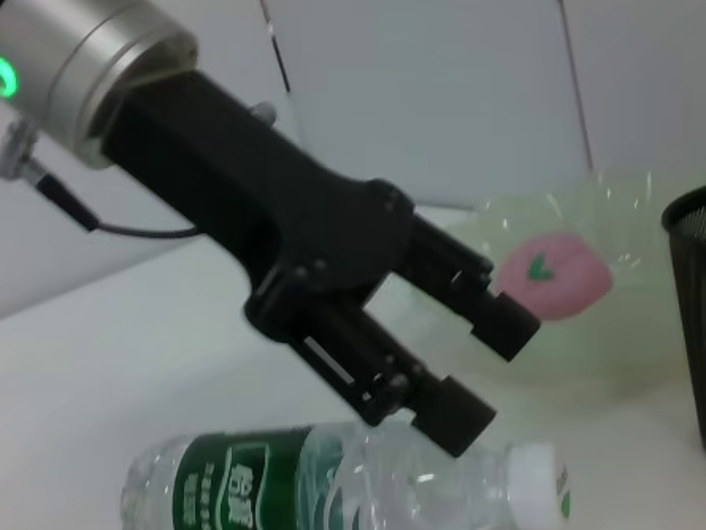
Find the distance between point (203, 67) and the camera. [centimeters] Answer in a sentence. The camera sees point (203, 67) at a depth of 95.3 cm.
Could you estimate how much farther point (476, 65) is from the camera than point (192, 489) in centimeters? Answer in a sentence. Relative to the camera, point (476, 65) is deeper than point (192, 489) by 37.3 cm.
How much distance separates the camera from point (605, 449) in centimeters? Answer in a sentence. From the viewpoint of this photo, point (605, 449) is 42.5 cm away.
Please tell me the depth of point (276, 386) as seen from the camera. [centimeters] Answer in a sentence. Relative to the camera, point (276, 386) sits at a depth of 58.6 cm.
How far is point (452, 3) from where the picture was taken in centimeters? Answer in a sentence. Point (452, 3) sits 74.4 cm from the camera.
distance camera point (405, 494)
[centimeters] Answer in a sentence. The depth of point (405, 494) is 35.6 cm.
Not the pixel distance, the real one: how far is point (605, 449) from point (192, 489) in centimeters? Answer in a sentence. The estimated distance from point (192, 489) to point (605, 449) is 18.1 cm.
